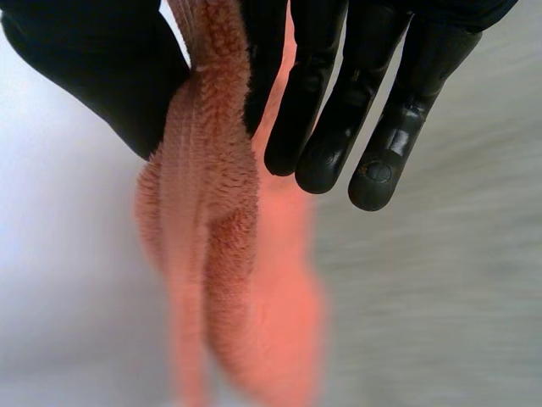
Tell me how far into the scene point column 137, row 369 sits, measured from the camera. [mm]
360mm.
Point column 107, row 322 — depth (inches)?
About 13.9in from the camera.
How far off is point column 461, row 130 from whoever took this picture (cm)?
Approximately 54.9cm.
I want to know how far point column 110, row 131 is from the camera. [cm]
It's about 45.0cm away.
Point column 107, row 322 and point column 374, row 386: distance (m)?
Close to 0.425m.
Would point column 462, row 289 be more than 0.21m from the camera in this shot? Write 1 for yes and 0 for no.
1
